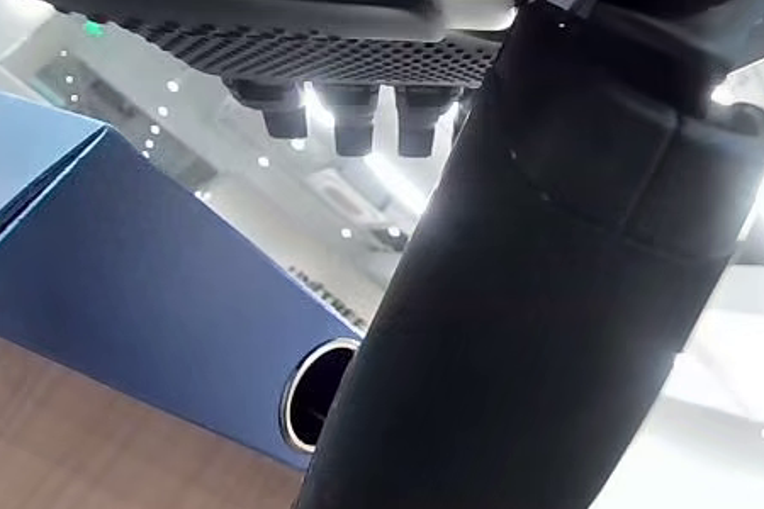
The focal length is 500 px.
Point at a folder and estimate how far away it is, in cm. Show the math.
Location: (104, 285)
Edge pixels: (73, 368), (162, 172)
Span in the image = sqrt((162 - 73)^2 + (368 - 172)^2) = 215 px
Real span ≈ 6.4 cm
Distance = focal length * real span / span in the image = 500 * 6.4 / 215 = 14.9 cm
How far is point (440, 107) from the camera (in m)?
0.14
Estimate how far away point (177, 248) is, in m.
0.17
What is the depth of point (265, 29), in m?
0.06
